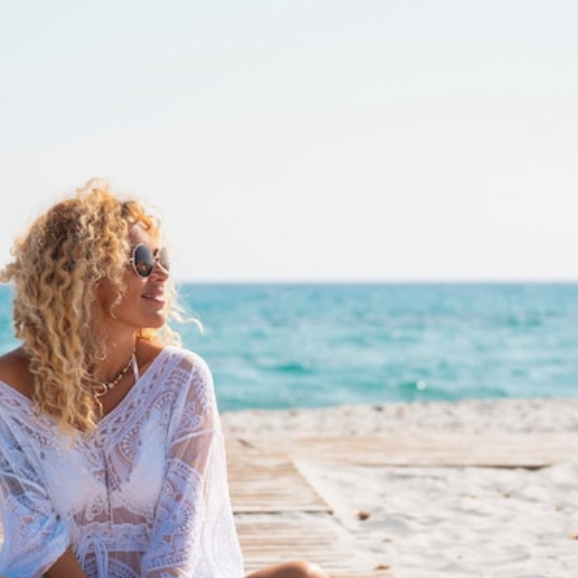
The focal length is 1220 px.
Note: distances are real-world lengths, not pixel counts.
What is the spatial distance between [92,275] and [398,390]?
2013cm

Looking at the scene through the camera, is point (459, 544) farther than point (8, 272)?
Yes

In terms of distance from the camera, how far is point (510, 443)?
33.8ft

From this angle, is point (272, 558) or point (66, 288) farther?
point (272, 558)

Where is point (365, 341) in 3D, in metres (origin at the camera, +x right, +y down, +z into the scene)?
(2.36, 1.60, 37.45)

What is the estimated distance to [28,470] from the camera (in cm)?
346

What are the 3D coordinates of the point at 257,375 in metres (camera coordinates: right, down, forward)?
(-0.68, 1.85, 26.02)

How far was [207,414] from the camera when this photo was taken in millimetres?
3564

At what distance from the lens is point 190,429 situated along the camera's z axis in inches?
138

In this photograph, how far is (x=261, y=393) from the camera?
22.4m

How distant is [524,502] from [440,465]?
1378 mm

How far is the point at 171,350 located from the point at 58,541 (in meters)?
0.66

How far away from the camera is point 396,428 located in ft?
45.3

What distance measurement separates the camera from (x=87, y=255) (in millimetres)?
3413

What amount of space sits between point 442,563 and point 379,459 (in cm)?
335

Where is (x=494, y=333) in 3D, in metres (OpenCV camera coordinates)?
(7.18, 1.55, 42.64)

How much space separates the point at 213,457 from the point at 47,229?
2.70 feet

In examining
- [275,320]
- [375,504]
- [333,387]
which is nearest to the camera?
[375,504]

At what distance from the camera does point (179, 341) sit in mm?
3765

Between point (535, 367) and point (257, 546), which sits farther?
point (535, 367)

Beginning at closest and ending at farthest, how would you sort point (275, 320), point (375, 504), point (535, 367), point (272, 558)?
point (272, 558), point (375, 504), point (535, 367), point (275, 320)

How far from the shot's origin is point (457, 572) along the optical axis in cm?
589

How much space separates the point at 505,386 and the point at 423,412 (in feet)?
28.6
